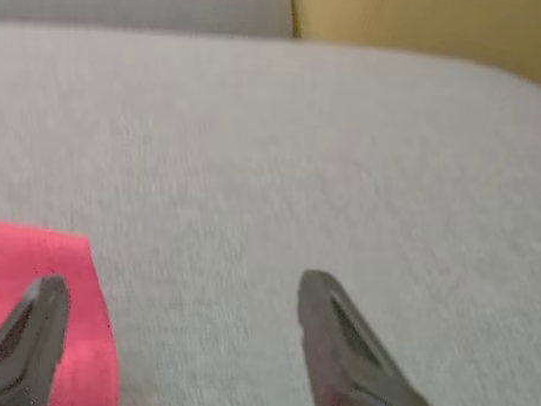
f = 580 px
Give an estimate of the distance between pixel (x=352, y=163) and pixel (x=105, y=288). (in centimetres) About 14.3 cm
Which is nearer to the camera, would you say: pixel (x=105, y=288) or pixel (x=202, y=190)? Pixel (x=105, y=288)
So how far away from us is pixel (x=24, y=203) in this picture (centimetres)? About 21.9 cm
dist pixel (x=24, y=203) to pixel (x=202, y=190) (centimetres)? About 7.5 cm
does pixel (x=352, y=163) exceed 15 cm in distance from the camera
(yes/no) Yes
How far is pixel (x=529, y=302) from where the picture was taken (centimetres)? About 25.3 cm
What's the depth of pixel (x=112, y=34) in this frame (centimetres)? About 34.5 cm
